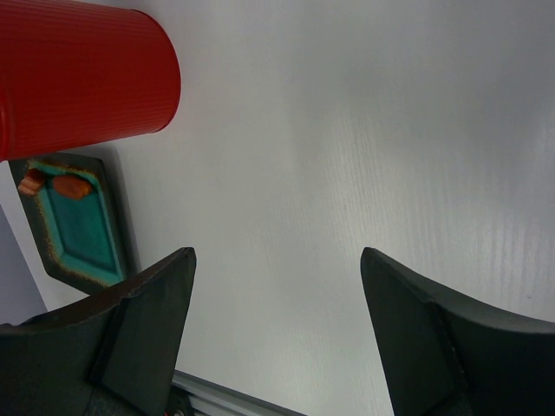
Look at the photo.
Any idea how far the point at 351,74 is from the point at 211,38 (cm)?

11.7 cm.

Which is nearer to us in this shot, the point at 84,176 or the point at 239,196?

The point at 239,196.

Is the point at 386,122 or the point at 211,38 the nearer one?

The point at 386,122.

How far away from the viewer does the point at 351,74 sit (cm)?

21.7 cm.

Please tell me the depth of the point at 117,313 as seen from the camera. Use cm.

8.1 cm.

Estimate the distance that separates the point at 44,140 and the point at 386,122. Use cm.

22.4 cm.

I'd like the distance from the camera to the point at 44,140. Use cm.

22.3 cm.

